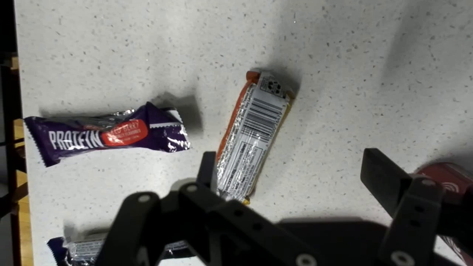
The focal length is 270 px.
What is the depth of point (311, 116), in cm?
24.2
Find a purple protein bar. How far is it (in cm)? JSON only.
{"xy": [107, 134], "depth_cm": 21.9}
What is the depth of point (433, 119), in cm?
23.7
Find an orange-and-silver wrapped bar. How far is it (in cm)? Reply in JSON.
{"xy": [251, 133], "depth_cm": 22.3}
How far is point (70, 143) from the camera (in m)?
0.231
